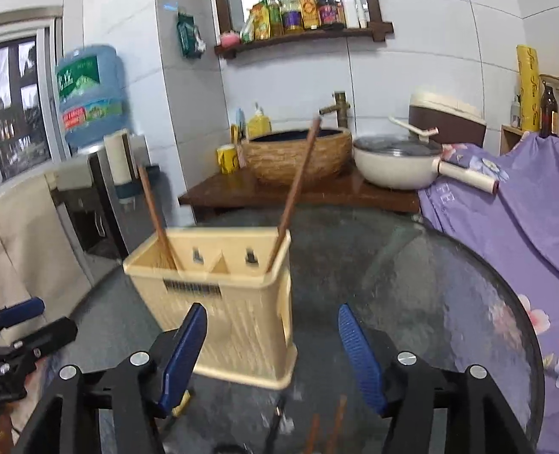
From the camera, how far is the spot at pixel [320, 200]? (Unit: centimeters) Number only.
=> 70.9
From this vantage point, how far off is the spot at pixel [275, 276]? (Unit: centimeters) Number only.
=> 17.7
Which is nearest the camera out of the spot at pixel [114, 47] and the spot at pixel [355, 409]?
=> spot at pixel [355, 409]
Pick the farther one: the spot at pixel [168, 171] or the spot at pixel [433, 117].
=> spot at pixel [168, 171]
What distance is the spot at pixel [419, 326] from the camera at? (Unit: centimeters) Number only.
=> 28.8
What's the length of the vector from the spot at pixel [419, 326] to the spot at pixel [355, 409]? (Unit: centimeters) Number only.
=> 14.2
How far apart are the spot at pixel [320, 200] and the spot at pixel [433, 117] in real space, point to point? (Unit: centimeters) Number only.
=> 49.1
